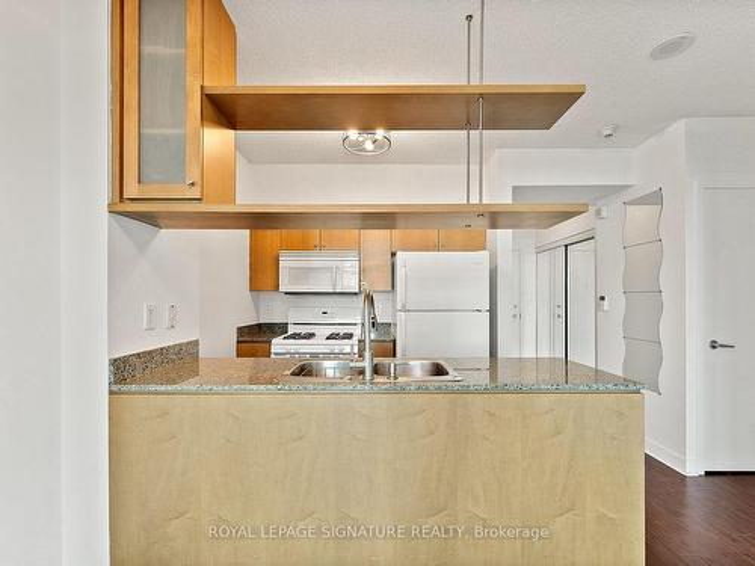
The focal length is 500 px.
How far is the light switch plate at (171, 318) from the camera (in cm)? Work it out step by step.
Edges: (172, 303), (171, 329)
Physical size ≈ 12.0 cm
Apparent size = √((172 − 171)² + (329 − 303)²) = 26 px
Distance = focal length × physical size ÷ apparent size = 500 × 12.0 ÷ 26 = 230.8 cm
